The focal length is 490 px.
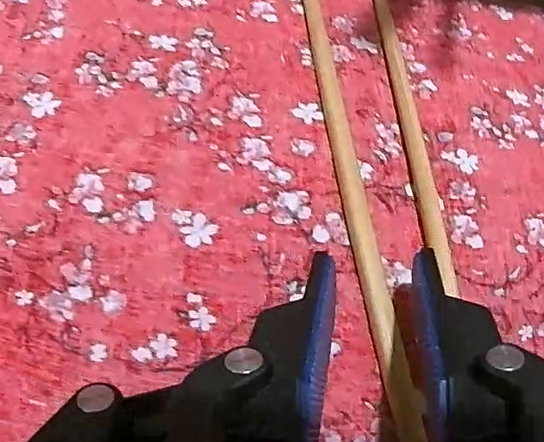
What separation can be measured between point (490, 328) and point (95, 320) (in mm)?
95

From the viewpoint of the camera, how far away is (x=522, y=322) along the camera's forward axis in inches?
5.37

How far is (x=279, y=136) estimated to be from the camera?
15.6cm

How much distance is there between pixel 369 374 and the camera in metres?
0.126

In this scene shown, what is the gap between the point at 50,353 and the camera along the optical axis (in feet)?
0.382

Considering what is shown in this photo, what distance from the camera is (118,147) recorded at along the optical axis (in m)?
0.146

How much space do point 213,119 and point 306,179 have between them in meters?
0.036

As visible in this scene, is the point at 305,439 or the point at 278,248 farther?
the point at 278,248

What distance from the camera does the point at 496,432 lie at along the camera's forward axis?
0.068 m

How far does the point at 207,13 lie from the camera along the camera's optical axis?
177mm

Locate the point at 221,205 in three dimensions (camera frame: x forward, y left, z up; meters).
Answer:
(0.143, 0.015, 0.004)

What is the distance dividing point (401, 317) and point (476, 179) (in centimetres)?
5.9

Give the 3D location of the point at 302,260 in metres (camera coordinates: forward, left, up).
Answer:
(0.139, -0.008, -0.011)

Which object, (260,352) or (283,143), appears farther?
(283,143)

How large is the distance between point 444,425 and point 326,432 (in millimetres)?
53

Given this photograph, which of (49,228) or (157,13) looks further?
(157,13)

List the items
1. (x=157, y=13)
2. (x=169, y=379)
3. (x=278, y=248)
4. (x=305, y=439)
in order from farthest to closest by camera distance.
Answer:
(x=157, y=13), (x=278, y=248), (x=169, y=379), (x=305, y=439)

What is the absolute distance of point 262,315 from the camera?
0.101m

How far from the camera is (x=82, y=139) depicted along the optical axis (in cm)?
14.5

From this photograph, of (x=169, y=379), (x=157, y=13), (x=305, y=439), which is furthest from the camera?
(x=157, y=13)

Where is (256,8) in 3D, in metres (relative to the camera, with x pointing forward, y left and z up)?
(0.182, 0.009, 0.083)

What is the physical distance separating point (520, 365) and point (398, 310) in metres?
0.061

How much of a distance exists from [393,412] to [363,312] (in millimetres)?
29
